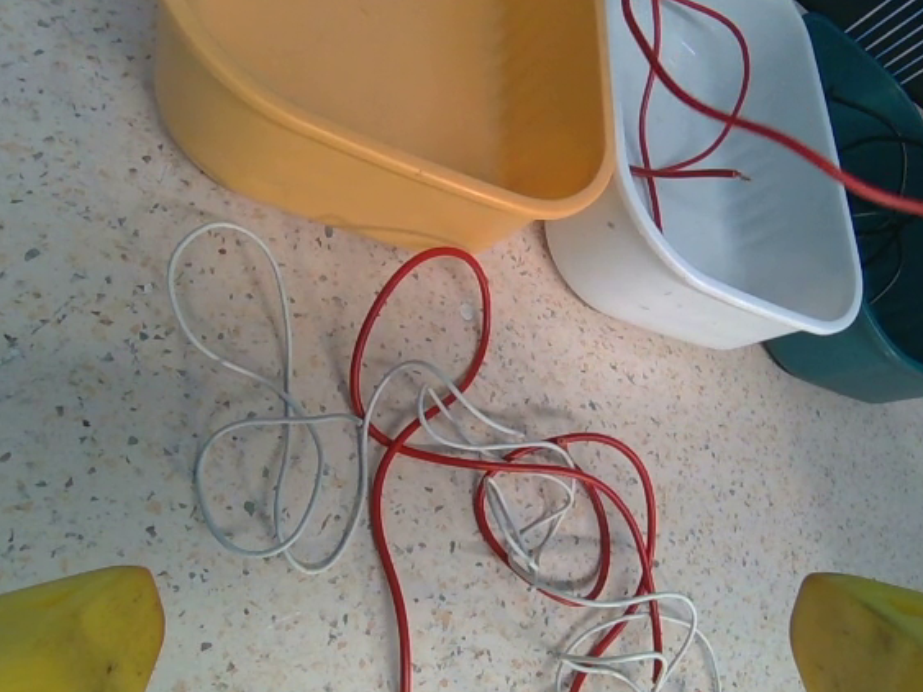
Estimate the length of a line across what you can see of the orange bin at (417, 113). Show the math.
Actual size ≈ 15.7 cm
Opposite edges: (163, 114), (610, 114)
Apparent size = 610 − 163 = 447 px
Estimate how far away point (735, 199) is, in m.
0.378
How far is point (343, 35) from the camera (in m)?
0.267
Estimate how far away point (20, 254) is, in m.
0.181
